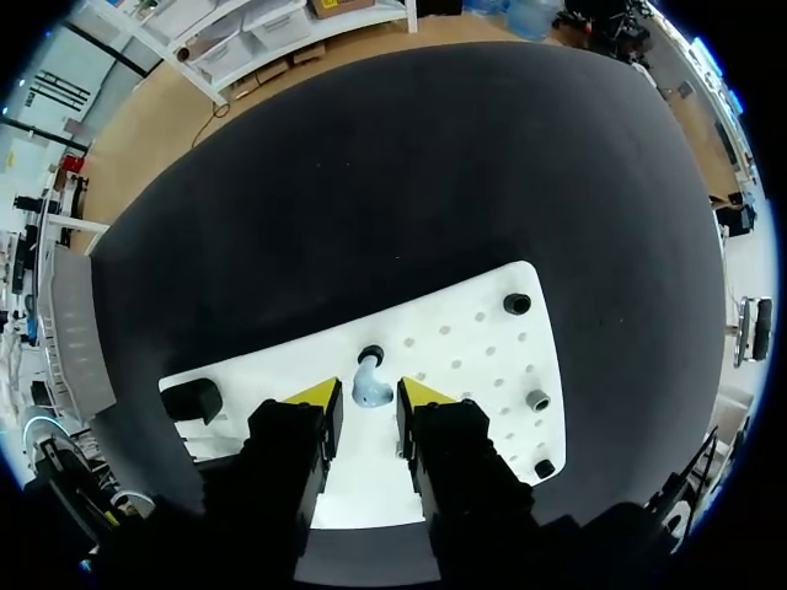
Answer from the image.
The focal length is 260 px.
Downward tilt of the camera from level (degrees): 86
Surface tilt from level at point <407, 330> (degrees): 1
